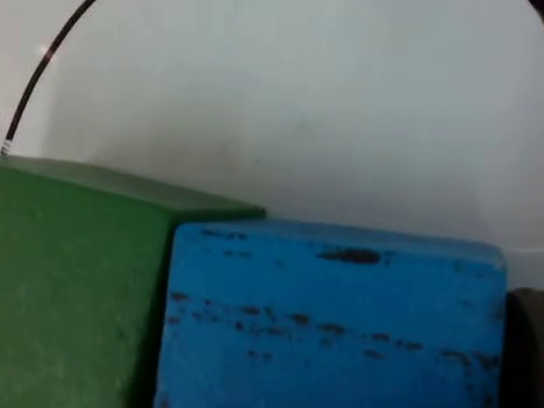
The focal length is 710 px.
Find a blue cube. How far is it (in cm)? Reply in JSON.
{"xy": [327, 316], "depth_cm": 11.1}
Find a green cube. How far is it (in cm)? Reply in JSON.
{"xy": [26, 281], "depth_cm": 12.8}
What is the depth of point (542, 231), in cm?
15.4
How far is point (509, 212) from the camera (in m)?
0.157
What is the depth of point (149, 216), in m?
0.124
